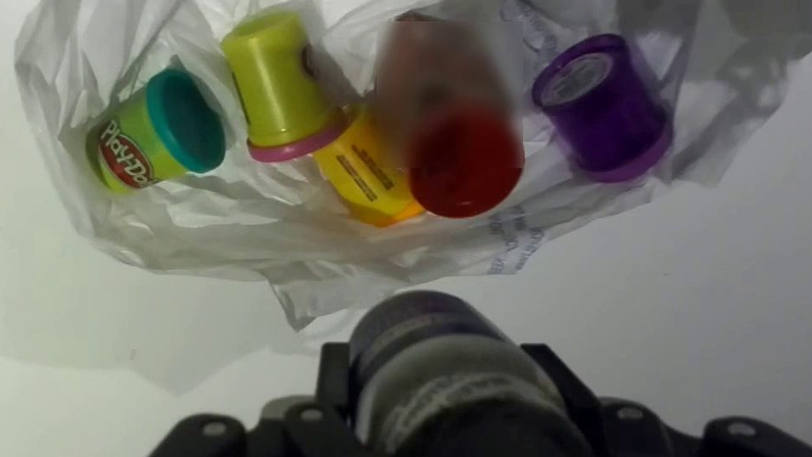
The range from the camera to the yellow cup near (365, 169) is 30.6 cm.
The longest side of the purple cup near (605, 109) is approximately 6.3 cm.
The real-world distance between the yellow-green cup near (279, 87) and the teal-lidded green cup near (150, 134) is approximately 6.3 cm.
